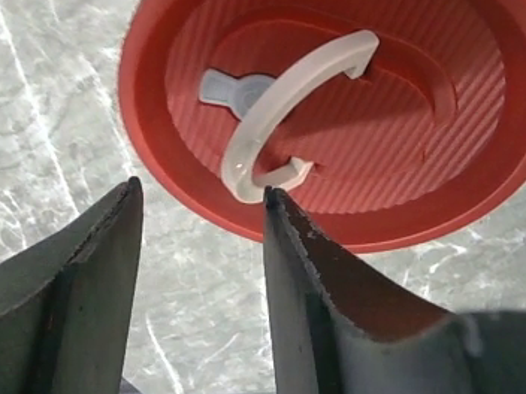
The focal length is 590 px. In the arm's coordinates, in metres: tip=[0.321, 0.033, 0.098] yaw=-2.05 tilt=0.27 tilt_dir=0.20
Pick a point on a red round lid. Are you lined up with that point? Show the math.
Red round lid: at (341, 41)
Where the gripper would land: (221, 134)
Error right in the image ≈ 0.029 m
Error up in the image ≈ 0.037 m
Image right, in the arm's axes = (cos(yaw), sin(yaw)) = (cos(-2.05), sin(-2.05)) = (-0.461, -0.887)
Image up, in the arm's axes = (-sin(yaw), cos(yaw)) = (0.887, -0.461)
Move = error right × image right + error up × image up = 0.029 × (-0.461, -0.887) + 0.037 × (0.887, -0.461) = (0.019, -0.043) m
Goal = tip + move = (0.321, 0.033) + (0.019, -0.043) = (0.340, -0.010) m
Distance to move = √(0.019² + (-0.043)²) = 0.047 m
Lined up (within 0.02 m)? 0.047 ≥ 0.02, so no
